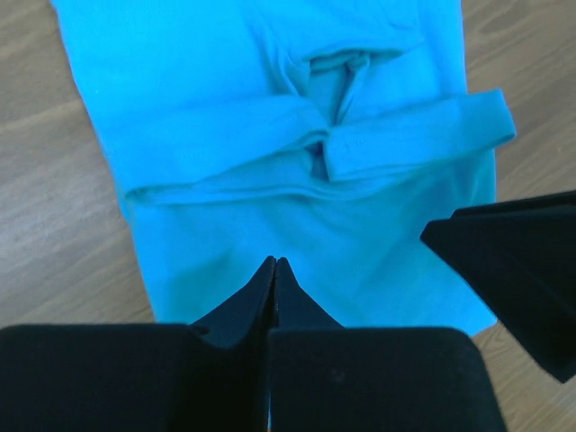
how about point x=526, y=63, is it farther than 47 cm from the camera
Reply YES or NO. NO
how about point x=405, y=243, is it farther than 15 cm from the camera
Reply YES or NO. YES
how about point x=466, y=280, is it farther than 7 cm from the camera
Reply YES or NO. YES
how about point x=297, y=182, is it farther than 20 cm from the camera
Reply YES or NO. NO
